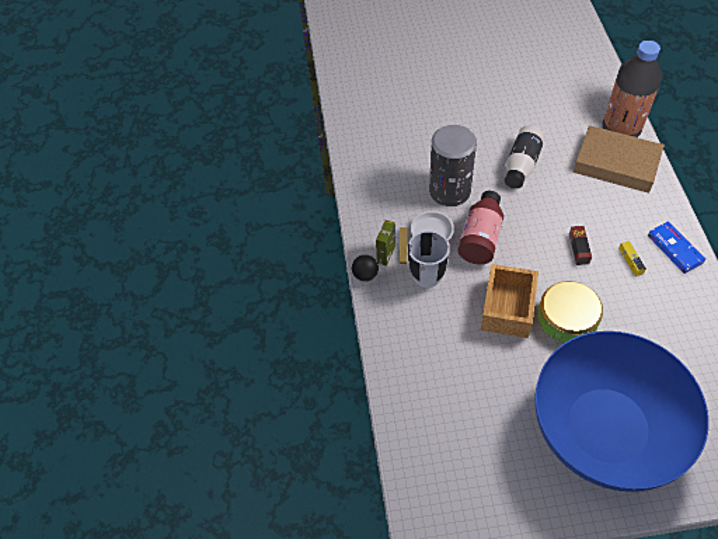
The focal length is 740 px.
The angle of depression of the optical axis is 57°.
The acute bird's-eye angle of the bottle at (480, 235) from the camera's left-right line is 72°.
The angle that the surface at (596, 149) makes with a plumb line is 90°.
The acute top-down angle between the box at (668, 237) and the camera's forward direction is 24°.
